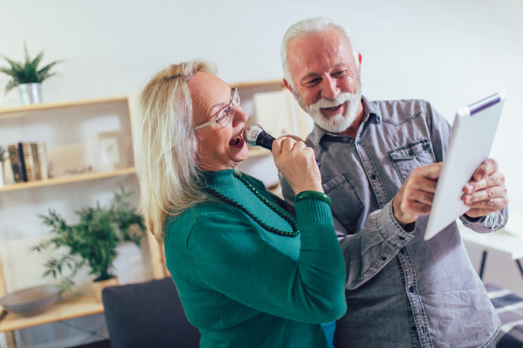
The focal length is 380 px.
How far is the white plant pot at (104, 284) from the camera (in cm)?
247.1
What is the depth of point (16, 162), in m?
2.387
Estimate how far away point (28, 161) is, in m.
2.414
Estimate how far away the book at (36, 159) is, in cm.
244.1
